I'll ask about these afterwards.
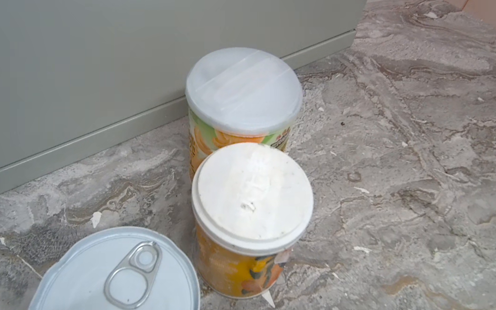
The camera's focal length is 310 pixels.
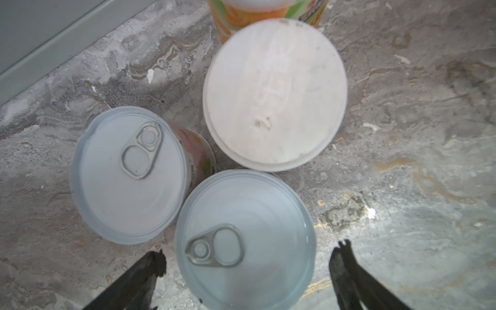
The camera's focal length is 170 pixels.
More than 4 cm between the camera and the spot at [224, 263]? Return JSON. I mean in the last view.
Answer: {"estimate": true}
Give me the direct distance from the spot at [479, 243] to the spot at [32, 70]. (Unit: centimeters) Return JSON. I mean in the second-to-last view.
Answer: {"estimate_cm": 34.5}
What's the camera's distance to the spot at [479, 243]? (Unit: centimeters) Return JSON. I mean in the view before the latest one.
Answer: {"estimate_cm": 26.0}
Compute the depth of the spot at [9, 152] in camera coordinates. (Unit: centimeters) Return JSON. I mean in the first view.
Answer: {"estimate_cm": 21.4}
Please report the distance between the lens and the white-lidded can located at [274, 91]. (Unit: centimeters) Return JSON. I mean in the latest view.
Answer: {"estimate_cm": 7.8}
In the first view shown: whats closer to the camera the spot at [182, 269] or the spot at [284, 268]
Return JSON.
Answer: {"estimate": "spot at [182, 269]"}
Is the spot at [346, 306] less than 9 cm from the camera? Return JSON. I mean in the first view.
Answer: {"estimate": false}
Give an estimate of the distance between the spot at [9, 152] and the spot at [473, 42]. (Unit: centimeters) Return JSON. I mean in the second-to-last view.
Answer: {"estimate_cm": 57.4}
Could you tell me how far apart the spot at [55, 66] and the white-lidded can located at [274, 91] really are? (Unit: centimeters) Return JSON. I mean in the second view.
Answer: {"estimate_cm": 23.6}
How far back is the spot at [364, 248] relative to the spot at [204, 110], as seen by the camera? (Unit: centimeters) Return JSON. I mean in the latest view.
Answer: {"estimate_cm": 5.7}
